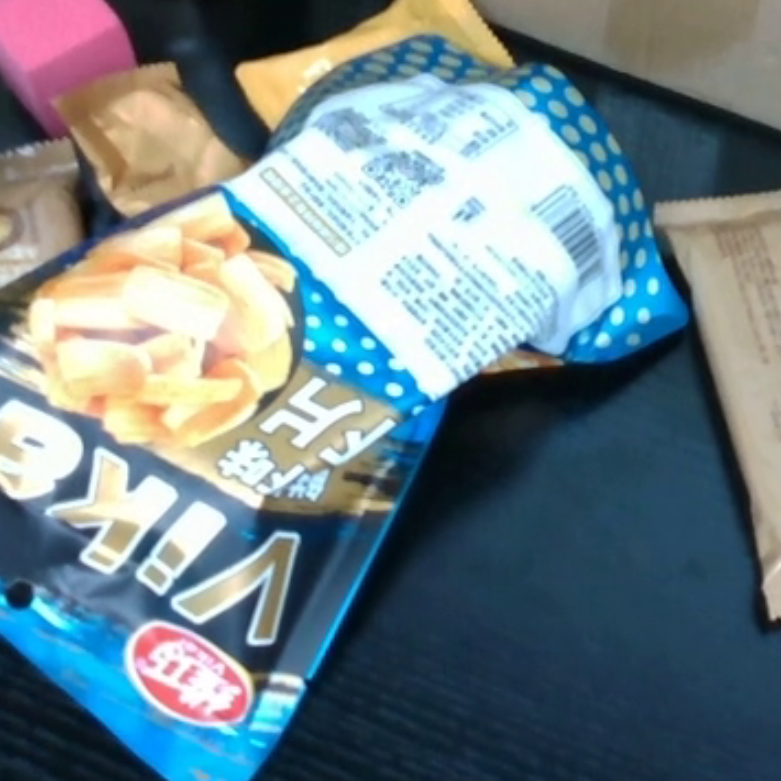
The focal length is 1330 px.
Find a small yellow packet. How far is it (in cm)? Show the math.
Position in the image: (144, 135)
Endpoints: (92, 168), (197, 108)
Apparent size = √((197 - 92)² + (168 - 108)²) = 121 px
Real size ≈ 4.1 cm
Depth = focal length · real size / apparent size = 1330 · 4.1 / 121 = 45.1 cm
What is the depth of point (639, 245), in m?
0.433
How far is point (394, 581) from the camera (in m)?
0.388
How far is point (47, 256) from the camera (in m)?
0.425
